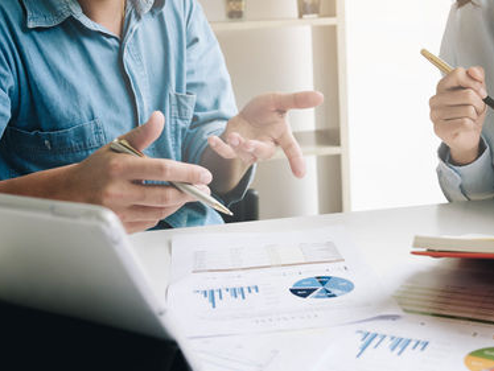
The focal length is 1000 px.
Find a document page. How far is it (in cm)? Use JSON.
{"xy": [271, 281], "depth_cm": 99.7}
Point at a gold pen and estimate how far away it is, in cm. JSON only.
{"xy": [178, 185], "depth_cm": 102.4}
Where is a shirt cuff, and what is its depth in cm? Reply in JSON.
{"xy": [466, 176], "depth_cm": 129.0}
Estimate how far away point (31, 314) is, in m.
0.786
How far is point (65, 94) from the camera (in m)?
1.436
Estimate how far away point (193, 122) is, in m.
1.598
